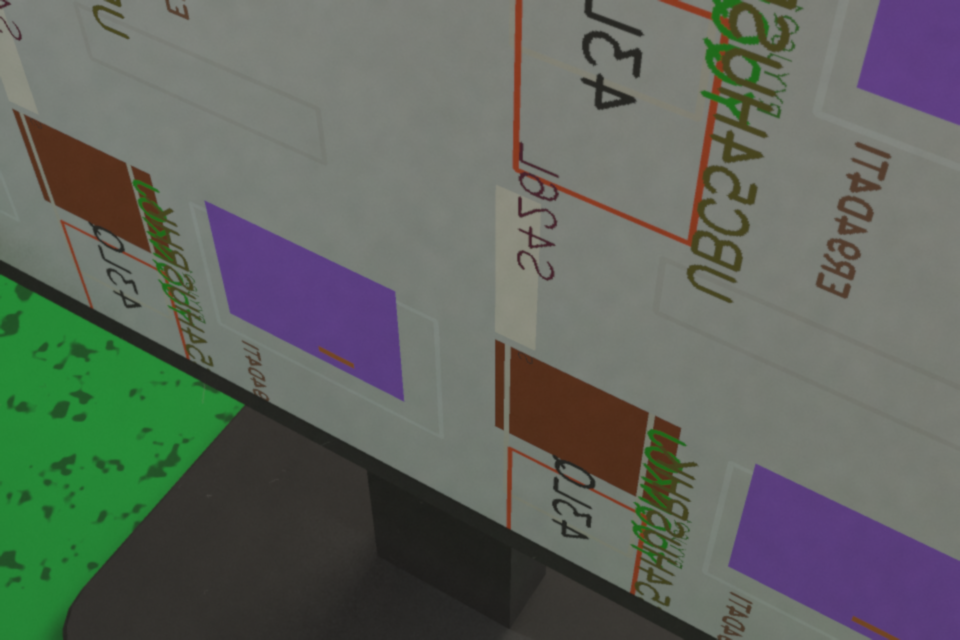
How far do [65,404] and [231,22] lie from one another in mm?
284

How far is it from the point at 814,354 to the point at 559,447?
0.10m

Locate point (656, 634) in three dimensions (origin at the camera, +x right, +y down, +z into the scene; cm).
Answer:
(6.1, 10.8, 47.7)

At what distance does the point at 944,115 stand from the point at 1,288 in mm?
460

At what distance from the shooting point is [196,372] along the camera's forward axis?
0.45 meters

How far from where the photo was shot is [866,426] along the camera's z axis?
0.940ft

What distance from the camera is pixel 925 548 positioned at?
30.4cm

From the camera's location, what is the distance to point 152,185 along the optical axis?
38.0 centimetres

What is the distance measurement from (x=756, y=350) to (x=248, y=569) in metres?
0.26

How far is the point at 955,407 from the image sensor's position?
26.8cm

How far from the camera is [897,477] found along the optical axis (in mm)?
292

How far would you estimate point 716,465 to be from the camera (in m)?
0.33

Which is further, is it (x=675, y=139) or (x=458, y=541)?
(x=458, y=541)

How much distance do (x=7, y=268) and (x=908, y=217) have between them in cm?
33.2

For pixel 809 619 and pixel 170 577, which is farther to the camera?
pixel 170 577

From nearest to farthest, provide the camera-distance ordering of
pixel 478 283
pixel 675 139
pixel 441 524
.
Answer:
1. pixel 675 139
2. pixel 478 283
3. pixel 441 524

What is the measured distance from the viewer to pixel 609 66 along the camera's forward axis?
25.6 cm

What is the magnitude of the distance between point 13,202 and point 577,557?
0.21 metres

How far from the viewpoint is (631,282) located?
0.30 meters

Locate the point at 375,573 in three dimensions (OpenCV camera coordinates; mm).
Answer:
(-37, 90, 492)

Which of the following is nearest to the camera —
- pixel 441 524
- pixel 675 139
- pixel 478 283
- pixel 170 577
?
pixel 675 139

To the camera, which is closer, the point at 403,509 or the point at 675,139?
the point at 675,139

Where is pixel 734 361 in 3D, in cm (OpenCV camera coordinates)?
(5.4, 0.9, 29.5)
